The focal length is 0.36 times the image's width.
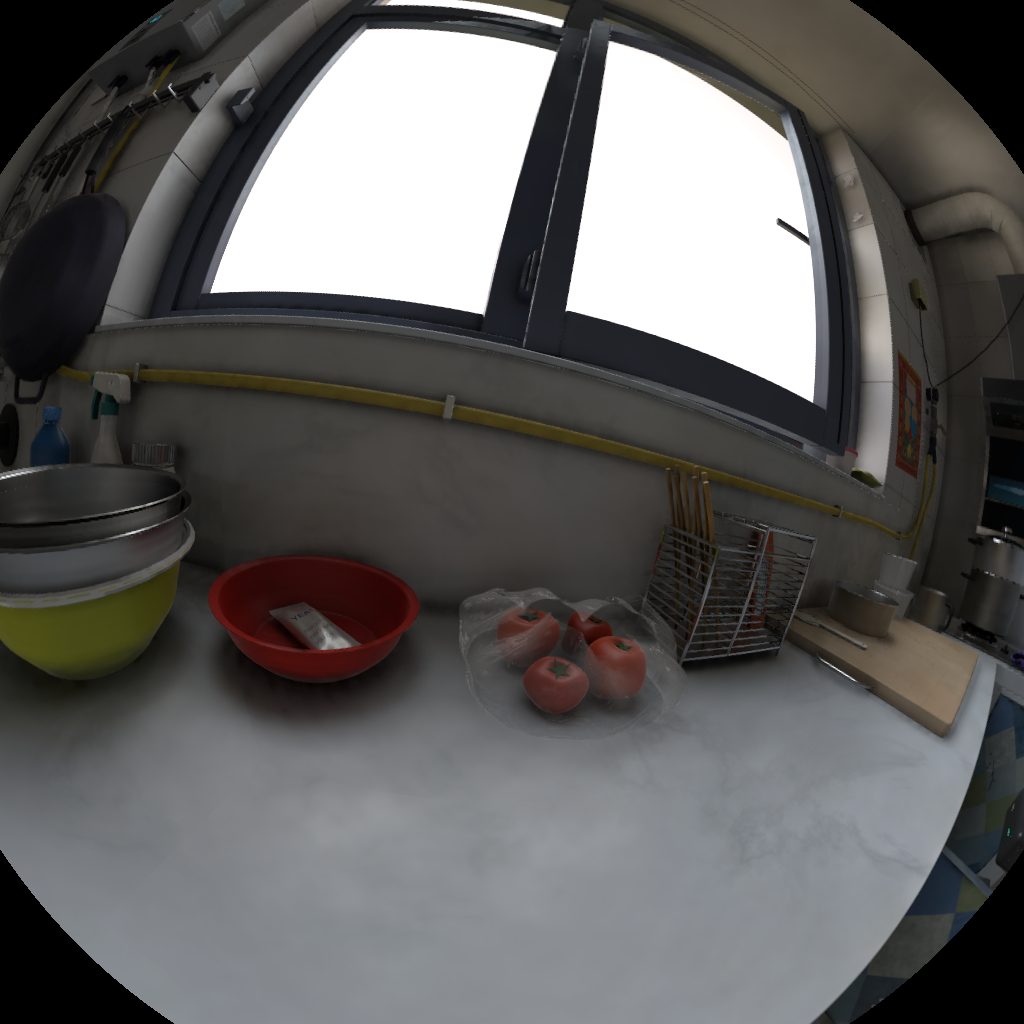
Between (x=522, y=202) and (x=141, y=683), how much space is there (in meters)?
0.85

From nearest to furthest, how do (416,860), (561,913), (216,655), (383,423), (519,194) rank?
(561,913)
(416,860)
(216,655)
(383,423)
(519,194)

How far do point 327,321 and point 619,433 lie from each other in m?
0.41

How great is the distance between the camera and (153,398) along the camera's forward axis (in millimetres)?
338

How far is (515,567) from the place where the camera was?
498mm

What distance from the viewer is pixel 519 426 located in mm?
443

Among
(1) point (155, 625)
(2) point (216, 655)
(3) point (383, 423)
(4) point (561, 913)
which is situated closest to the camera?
(4) point (561, 913)

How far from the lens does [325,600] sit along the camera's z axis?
0.40 m

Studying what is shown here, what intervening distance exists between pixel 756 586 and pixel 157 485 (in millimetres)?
896

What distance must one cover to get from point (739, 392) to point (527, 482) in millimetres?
389

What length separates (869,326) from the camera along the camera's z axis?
707 mm

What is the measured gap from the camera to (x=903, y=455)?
2.375 ft

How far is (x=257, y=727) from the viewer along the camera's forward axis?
19.8 cm

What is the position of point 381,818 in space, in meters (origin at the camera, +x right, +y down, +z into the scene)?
(-0.080, 0.188, 0.162)

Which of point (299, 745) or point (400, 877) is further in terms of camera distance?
point (299, 745)

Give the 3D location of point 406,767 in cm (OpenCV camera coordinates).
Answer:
(-7.5, 18.1, 21.1)

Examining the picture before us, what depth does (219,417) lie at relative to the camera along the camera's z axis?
0.37 metres

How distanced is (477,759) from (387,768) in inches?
2.68

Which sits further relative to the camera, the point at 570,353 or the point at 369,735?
the point at 570,353

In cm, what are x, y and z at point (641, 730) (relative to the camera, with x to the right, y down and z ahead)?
(12.1, 20.5, 29.0)

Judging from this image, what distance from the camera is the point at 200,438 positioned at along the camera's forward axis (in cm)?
37.1

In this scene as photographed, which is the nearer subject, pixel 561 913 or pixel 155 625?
pixel 561 913

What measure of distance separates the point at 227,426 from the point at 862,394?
1600 mm
